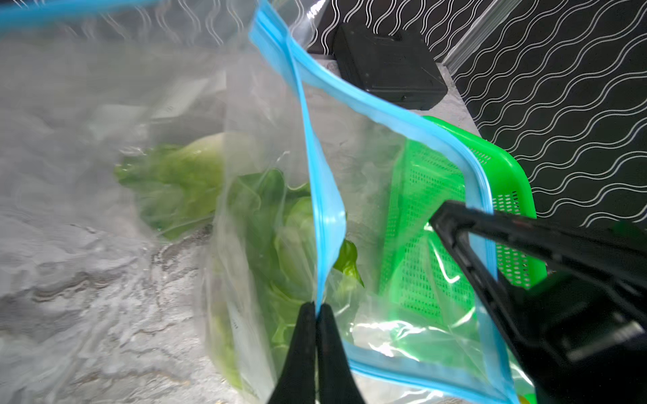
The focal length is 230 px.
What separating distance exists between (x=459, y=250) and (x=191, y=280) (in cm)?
32.2

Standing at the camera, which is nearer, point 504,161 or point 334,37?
point 504,161

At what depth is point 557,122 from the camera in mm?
498

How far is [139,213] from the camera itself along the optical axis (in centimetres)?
31.9

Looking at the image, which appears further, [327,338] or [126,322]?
[126,322]

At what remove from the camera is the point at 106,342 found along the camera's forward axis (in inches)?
10.42

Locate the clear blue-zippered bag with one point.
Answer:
[325,216]

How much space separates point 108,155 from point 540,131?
2.802 ft

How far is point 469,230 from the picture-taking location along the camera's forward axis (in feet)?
0.42

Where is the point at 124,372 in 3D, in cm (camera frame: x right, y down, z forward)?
(-22.4, 19.6, 26.0)

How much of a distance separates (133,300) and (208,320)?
0.09 meters

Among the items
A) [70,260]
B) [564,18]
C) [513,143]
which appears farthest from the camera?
[513,143]

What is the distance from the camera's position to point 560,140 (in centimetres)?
49.7

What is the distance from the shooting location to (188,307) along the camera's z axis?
0.30 meters

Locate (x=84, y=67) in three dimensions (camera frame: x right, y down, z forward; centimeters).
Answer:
(-38.4, -18.8, 36.8)

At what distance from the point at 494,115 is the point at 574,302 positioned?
2.191 feet

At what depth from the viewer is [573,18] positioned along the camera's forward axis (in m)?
0.46

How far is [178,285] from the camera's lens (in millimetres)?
302
